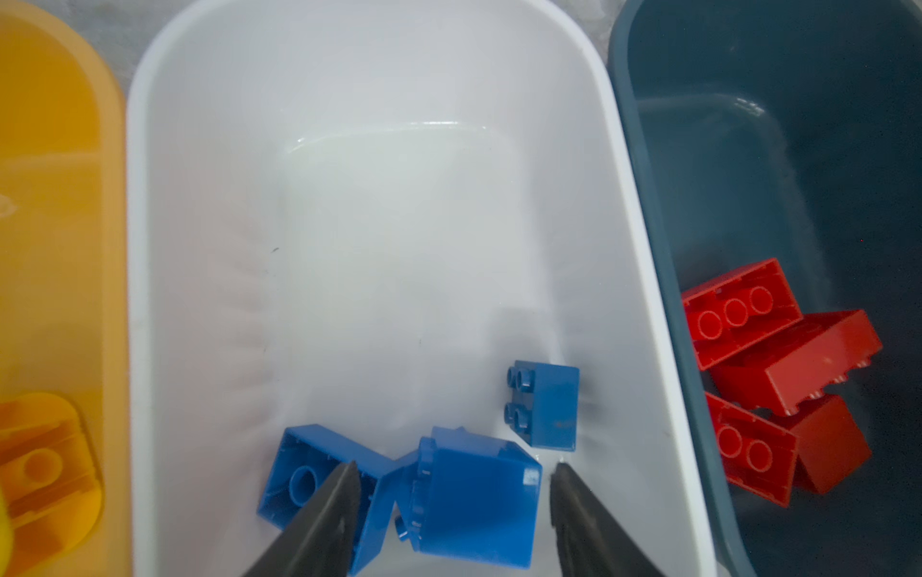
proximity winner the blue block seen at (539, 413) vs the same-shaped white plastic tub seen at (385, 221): blue block
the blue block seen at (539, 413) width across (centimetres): 3.1
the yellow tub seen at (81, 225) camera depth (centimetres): 15.1
